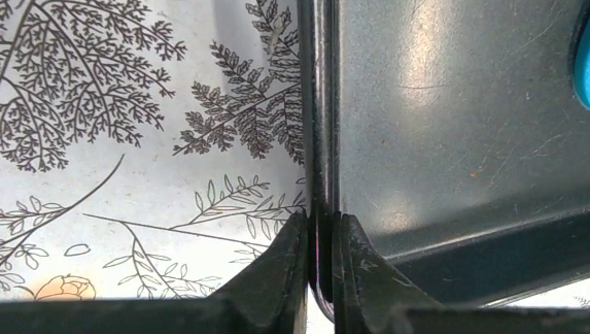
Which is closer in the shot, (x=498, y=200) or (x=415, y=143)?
(x=415, y=143)

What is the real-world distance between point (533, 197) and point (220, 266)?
13.0 centimetres

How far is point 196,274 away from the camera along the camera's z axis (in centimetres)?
15.4

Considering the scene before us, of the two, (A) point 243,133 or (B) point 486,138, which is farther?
(B) point 486,138

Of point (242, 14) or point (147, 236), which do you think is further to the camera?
point (147, 236)

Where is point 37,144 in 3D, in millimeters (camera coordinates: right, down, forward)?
(-66, -6, 119)

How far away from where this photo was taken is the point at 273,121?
132 mm

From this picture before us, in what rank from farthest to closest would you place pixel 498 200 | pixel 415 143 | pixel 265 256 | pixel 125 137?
pixel 498 200 → pixel 415 143 → pixel 125 137 → pixel 265 256

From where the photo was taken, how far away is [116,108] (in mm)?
119

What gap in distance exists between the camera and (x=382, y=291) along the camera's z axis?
0.080 m

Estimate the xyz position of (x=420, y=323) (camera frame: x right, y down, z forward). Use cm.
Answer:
(0.9, 1.1, 3.2)

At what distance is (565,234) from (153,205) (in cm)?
16.9

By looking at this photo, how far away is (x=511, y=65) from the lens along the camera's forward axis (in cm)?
14.1

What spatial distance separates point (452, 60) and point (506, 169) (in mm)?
57

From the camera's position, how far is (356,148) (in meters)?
0.141

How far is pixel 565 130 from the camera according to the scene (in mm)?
163

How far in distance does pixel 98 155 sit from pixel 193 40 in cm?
4.1

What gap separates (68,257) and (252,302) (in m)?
0.087

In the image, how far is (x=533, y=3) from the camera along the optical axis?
131 millimetres

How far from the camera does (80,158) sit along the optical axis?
4.86 inches

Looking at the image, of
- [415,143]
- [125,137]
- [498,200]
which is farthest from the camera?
[498,200]

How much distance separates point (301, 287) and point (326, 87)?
5.5 cm

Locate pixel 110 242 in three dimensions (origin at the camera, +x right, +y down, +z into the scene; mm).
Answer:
(-56, 23, 139)
